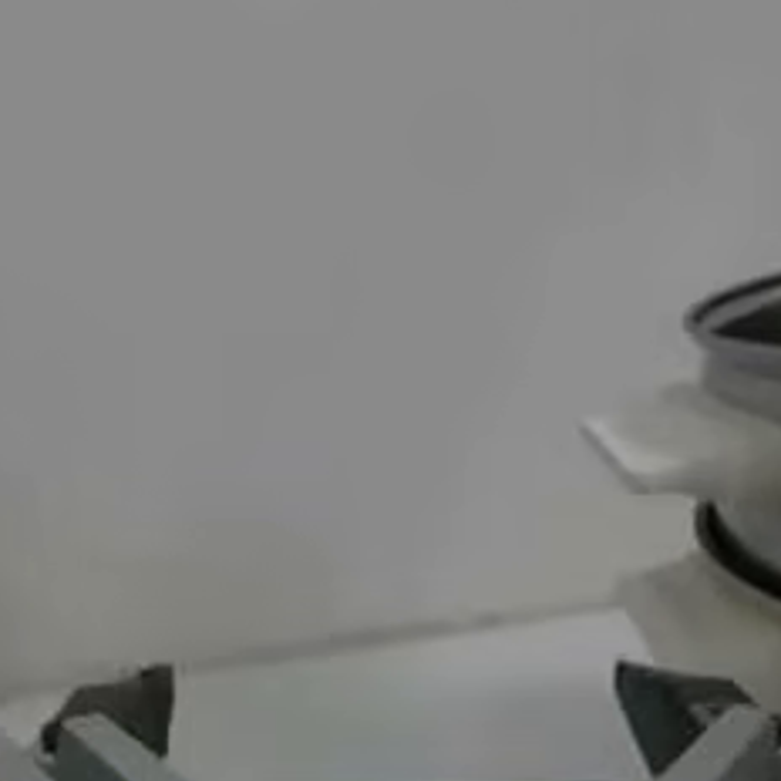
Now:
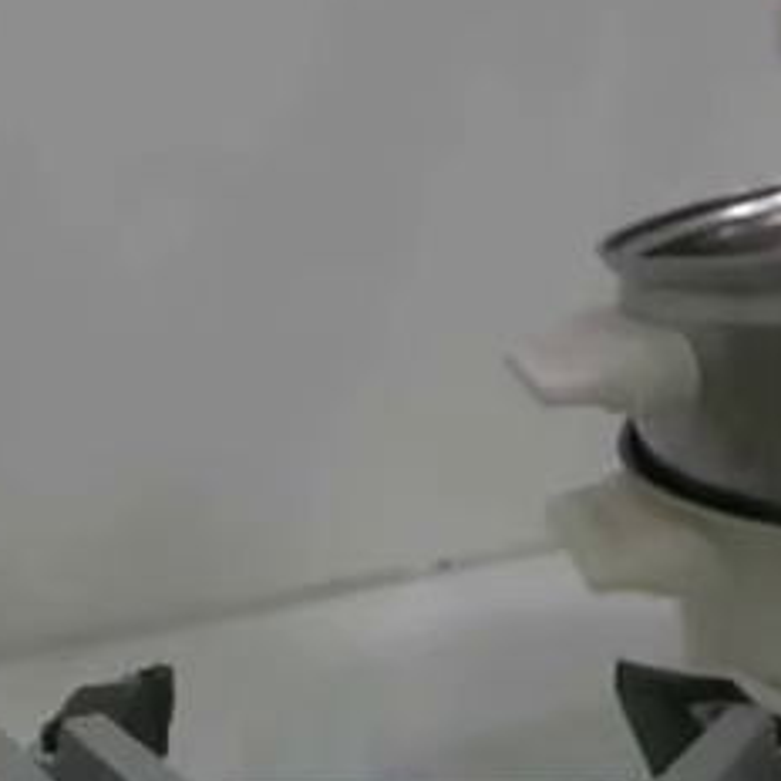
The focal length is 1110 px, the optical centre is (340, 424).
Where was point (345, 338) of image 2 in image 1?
[396, 381]
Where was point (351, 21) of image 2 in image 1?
[418, 63]
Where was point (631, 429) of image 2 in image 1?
[710, 511]
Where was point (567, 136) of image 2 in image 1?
[632, 187]
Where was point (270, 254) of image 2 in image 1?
[325, 293]
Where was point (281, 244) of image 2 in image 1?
[336, 284]
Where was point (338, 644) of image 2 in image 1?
[377, 695]
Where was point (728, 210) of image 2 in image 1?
out of view
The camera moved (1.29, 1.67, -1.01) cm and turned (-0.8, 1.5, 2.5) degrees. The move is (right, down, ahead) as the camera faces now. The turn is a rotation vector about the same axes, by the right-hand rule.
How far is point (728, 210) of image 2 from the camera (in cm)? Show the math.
In image 1: out of view, so can't triangulate
Depth ≈ 46.2 cm
